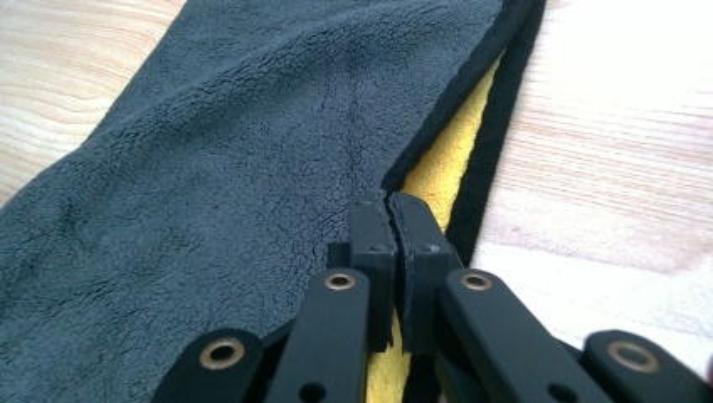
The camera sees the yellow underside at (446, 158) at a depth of 119 mm.
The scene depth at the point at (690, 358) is 88 mm.
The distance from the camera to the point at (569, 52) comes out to 139 mm.
